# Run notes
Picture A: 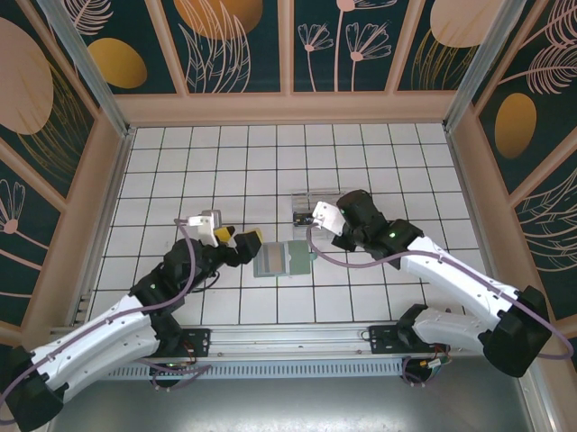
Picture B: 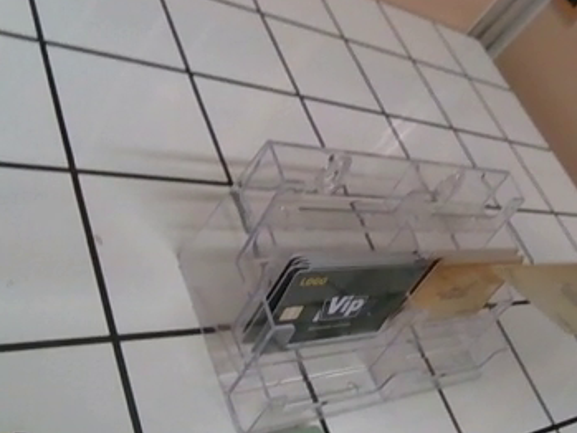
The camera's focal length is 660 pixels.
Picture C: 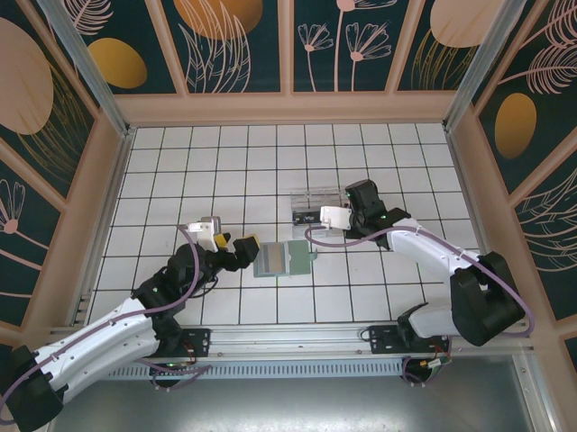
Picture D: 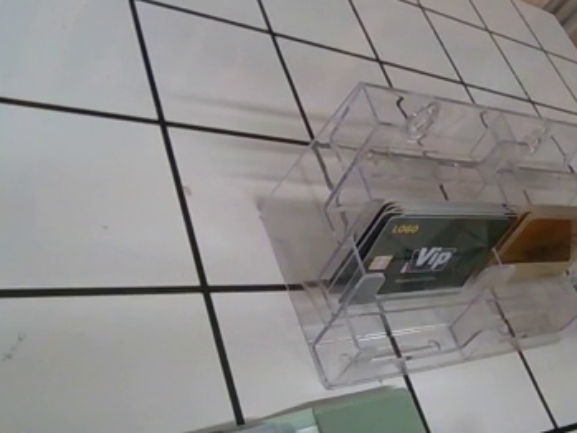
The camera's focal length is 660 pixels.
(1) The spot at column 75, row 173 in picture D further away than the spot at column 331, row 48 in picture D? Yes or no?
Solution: No.
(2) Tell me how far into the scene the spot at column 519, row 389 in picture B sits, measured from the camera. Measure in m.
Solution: 0.448 m.
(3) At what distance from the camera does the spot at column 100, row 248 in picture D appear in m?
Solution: 0.287 m.
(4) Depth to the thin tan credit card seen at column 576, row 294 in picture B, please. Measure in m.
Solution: 0.281 m.
